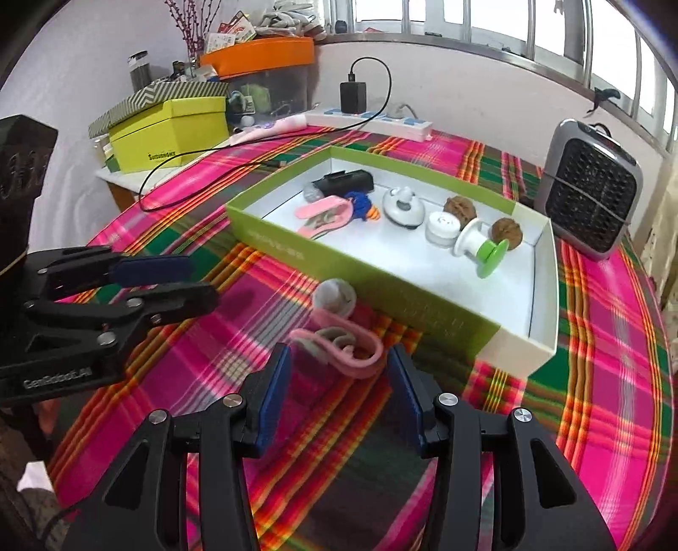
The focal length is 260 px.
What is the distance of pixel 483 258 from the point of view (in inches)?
6.09

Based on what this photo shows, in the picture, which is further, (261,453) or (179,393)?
(179,393)

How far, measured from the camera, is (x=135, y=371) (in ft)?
0.428

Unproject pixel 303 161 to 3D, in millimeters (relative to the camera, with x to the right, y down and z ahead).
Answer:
(-34, -120, 234)

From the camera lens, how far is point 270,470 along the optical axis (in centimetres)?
9.9

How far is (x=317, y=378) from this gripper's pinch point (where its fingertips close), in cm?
1.8

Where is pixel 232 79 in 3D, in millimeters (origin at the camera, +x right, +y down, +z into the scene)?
(-243, -475, 427)

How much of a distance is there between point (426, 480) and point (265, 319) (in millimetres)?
130

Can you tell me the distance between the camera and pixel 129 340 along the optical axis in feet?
0.249

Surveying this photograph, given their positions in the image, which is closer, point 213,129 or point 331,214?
point 331,214

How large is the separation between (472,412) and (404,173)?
0.733 ft

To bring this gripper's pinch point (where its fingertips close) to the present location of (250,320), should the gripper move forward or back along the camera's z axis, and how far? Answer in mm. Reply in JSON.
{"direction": "forward", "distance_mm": 28}

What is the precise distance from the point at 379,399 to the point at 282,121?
465 millimetres

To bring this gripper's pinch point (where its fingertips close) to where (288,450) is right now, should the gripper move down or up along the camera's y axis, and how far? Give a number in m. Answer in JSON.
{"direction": "down", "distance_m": 0.044}

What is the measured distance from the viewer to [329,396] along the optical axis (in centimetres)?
12.5

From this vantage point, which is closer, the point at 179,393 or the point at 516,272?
the point at 179,393

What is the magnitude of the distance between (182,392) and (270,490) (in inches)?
2.98

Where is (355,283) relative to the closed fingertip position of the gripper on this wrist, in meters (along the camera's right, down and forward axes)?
(0.009, -0.037, 0.022)

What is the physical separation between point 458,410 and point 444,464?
21mm

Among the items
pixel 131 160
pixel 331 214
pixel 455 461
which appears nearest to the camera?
pixel 455 461

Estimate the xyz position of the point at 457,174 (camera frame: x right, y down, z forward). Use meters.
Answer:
(0.154, -0.141, 0.288)

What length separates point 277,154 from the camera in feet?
1.114

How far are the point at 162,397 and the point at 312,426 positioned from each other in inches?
3.67

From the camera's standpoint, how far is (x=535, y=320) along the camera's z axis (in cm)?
13.6

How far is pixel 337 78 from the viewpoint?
50.5 cm

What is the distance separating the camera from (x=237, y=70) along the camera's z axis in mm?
394

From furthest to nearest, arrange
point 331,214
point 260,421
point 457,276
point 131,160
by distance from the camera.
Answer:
point 131,160 > point 331,214 > point 457,276 > point 260,421
